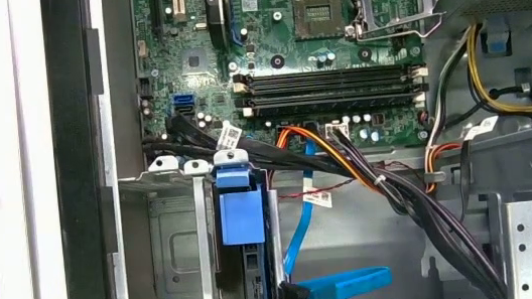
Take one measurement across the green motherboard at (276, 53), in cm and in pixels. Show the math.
Physical size ≈ 24.0 cm
Opposite edges: (138, 53), (421, 53)
Size in the image = 421 - 138 = 283 px
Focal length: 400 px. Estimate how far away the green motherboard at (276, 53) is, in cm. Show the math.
Depth = focal length * physical size / size in the image = 400 * 24.0 / 283 = 33.9 cm
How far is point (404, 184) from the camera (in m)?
0.28
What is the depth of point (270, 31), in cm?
34.1
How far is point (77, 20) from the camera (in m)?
0.18
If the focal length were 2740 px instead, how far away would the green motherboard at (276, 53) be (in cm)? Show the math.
Depth = focal length * physical size / size in the image = 2740 * 24.0 / 283 = 232.4 cm
